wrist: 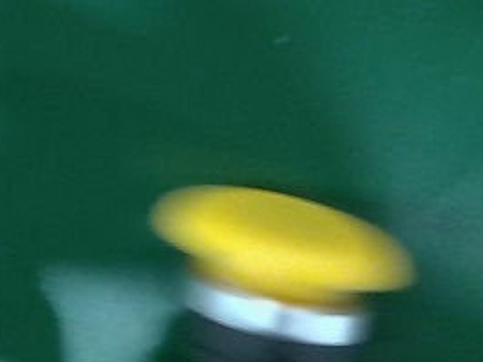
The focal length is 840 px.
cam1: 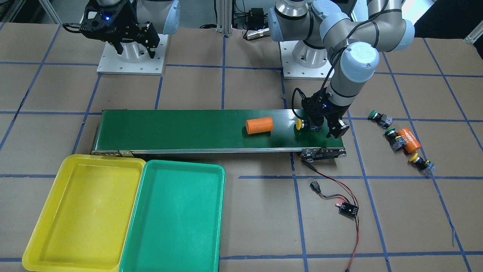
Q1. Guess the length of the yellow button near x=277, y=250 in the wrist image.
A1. Around 5.5cm

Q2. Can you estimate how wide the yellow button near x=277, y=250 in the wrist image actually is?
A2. Around 2.1cm

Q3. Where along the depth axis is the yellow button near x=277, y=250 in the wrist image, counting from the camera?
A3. Around 15.6cm

